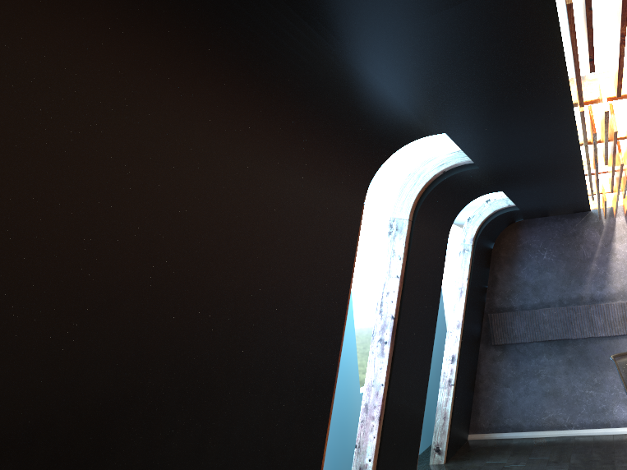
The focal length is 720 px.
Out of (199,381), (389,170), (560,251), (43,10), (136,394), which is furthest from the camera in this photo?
(560,251)

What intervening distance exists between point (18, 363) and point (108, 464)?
71cm

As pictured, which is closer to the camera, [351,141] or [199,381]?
[199,381]

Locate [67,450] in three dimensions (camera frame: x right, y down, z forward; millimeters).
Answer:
(-836, 725, 2653)

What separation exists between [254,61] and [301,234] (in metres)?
1.37

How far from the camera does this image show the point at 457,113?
447 cm

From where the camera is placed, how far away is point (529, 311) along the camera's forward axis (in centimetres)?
1070

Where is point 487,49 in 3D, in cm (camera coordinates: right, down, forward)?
(84, -89, 338)

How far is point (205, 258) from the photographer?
10.7ft

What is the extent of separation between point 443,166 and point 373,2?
368cm

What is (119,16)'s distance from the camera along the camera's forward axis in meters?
2.35

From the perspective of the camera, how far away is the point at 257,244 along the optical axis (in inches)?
146

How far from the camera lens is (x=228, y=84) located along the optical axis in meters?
3.07

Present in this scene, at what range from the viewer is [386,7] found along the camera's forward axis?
9.26ft

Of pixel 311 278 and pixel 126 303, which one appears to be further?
pixel 311 278

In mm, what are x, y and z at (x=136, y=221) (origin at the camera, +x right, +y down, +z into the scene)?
(-662, -56, 2773)

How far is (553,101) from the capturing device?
14.3ft

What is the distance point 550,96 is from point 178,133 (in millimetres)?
2423

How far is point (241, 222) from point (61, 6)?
1.56 m

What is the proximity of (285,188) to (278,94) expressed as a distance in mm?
646

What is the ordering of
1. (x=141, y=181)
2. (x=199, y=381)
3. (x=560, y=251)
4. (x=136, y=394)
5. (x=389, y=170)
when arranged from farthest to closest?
(x=560, y=251)
(x=389, y=170)
(x=199, y=381)
(x=136, y=394)
(x=141, y=181)

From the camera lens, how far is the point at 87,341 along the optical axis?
2.64 metres

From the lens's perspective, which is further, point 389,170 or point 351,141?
point 389,170
